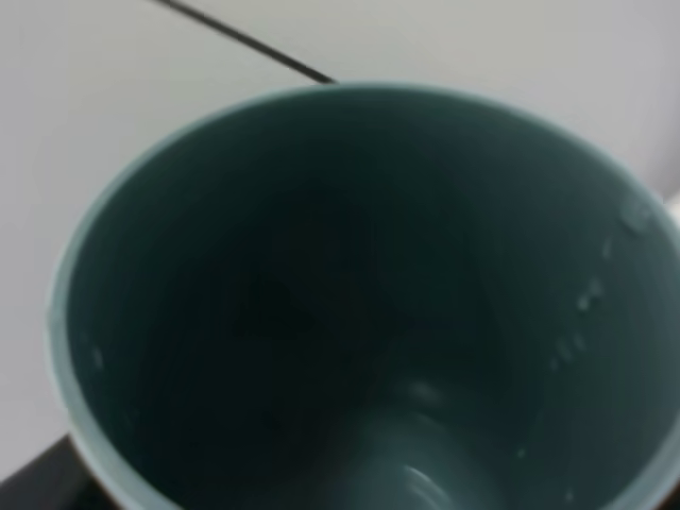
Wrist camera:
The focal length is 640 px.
Compute the depth of the point at [678, 26] in camera coordinates. Use centimetres. Just the number.

33.9

